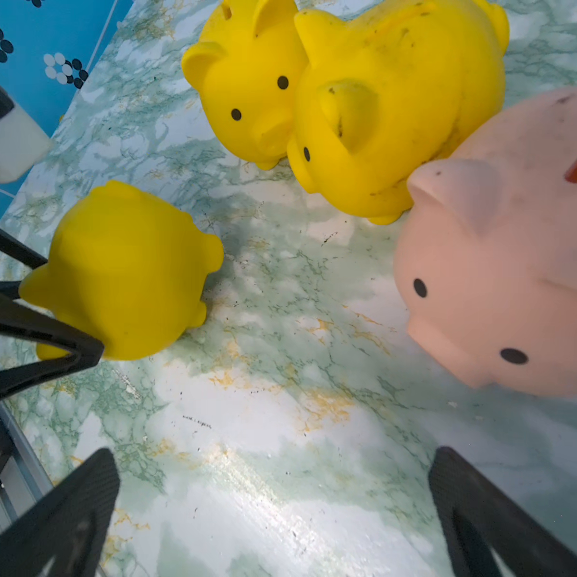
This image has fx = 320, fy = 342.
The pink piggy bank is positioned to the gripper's right.
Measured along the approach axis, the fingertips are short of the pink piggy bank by three centimetres.
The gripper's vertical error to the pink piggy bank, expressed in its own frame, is five centimetres up.
